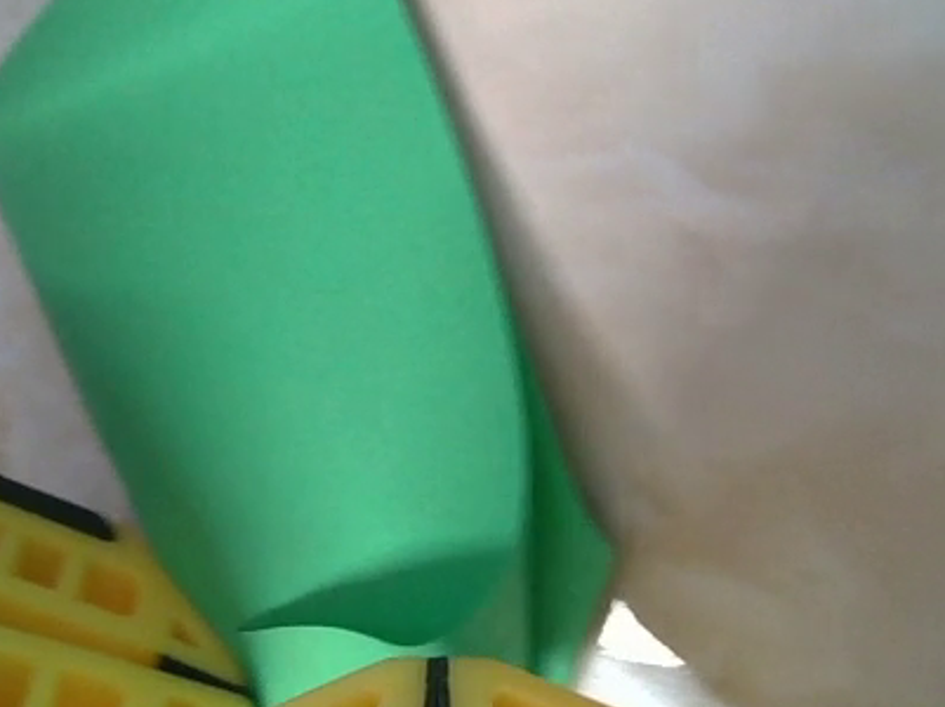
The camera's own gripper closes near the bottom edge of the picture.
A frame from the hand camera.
To aim the arm at the green paper at 217,144, jog it three centimetres to the left and four centimetres up.
The fingertips would draw level with the green paper at 217,144 after a forward move of six centimetres.
